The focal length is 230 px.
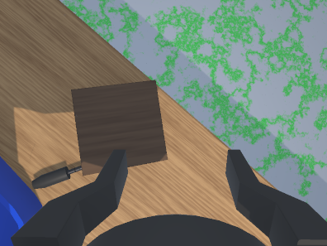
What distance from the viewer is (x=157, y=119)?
0.499ft

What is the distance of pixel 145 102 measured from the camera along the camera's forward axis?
151 mm

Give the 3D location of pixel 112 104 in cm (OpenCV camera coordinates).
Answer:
(-3.2, -1.2, 14.8)

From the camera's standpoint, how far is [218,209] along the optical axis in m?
0.213

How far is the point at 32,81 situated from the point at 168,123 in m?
0.116

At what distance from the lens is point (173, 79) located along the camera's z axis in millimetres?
928

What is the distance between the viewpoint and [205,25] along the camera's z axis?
3.143 ft

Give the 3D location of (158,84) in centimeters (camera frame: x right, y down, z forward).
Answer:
(-1.8, -15.2, 91.8)

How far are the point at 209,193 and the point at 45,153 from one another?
0.471ft

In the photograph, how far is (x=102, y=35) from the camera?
88.8cm

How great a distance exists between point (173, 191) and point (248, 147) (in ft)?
2.765

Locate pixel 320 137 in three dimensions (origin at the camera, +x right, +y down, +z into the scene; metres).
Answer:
(0.715, 0.066, 1.032)

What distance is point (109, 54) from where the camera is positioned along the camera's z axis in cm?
20.1

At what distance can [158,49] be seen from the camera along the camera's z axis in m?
0.923

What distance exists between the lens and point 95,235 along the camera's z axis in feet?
0.640
